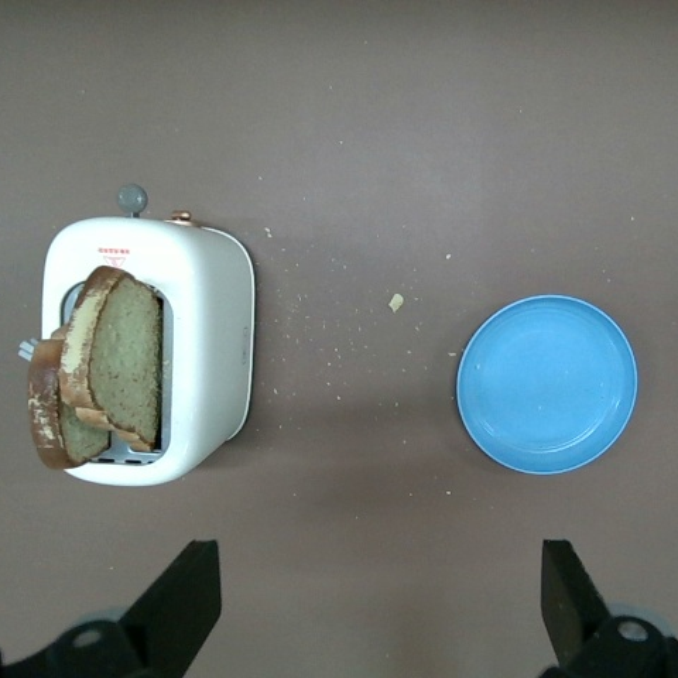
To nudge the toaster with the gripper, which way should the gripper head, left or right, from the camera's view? left
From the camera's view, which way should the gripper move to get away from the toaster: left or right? right
